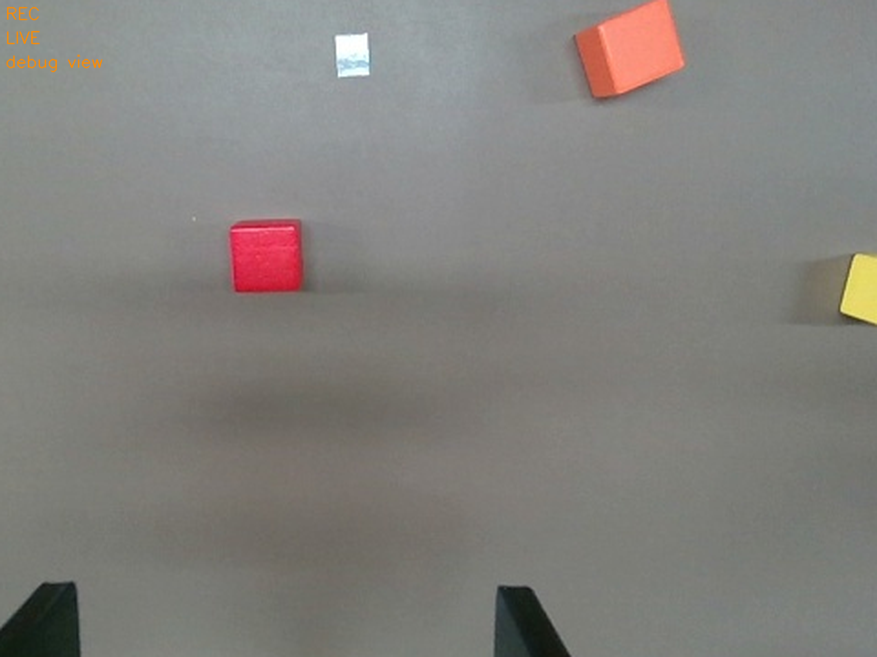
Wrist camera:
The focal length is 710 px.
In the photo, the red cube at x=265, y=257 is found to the left of the gripper.
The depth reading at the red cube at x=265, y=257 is 52cm.
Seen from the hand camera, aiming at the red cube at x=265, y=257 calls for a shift up.
